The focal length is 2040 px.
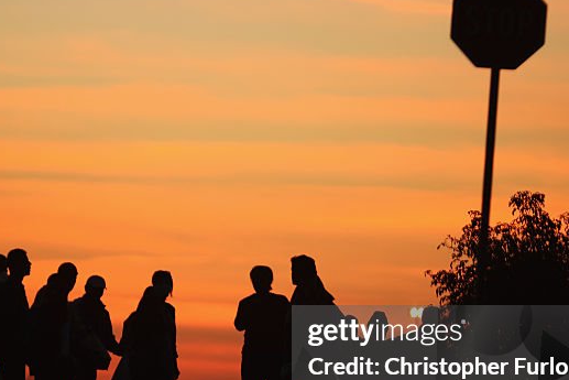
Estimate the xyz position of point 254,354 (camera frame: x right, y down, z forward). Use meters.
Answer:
(-0.32, 1.74, 21.67)

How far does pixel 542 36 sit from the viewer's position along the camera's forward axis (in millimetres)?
16349

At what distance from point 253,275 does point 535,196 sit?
49.9m

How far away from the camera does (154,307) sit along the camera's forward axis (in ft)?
74.5

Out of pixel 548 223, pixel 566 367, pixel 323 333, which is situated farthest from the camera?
pixel 548 223

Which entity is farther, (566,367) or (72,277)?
(566,367)

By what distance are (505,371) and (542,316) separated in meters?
23.6

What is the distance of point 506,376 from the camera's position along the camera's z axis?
2405cm

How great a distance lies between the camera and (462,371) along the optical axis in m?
21.4

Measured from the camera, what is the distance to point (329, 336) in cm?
2126

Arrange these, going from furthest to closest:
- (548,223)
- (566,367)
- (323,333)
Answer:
(548,223) → (566,367) → (323,333)

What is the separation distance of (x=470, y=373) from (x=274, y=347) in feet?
15.0

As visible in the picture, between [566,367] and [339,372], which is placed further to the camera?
[566,367]

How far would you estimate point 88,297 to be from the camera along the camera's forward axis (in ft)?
75.7

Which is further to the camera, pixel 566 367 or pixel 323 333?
pixel 566 367

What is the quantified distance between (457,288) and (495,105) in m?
49.9

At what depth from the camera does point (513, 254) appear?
226 feet

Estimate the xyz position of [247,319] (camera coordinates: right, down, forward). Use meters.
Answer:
(-0.40, 1.39, 21.77)

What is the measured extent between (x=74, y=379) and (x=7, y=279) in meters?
1.57

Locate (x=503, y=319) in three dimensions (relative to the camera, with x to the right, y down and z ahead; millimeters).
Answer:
(6069, 3605, 56921)

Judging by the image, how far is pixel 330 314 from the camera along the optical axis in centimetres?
2136

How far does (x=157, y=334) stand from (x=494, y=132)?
7.00 metres

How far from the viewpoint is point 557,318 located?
5341cm
